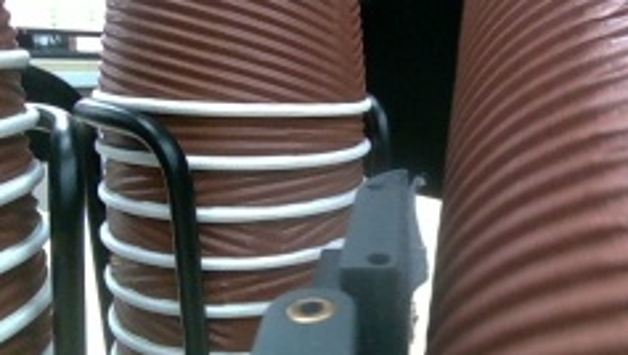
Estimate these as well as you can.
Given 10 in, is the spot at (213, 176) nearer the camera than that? Yes
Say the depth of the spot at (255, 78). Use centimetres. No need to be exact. It's roughly 16 cm from the lens.
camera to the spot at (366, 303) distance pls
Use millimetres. Depth: 100 mm.
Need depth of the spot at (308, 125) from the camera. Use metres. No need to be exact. Depth: 0.17 m.
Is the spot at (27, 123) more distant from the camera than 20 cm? No
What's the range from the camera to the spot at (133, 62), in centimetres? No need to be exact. I'd estimate 17 cm.
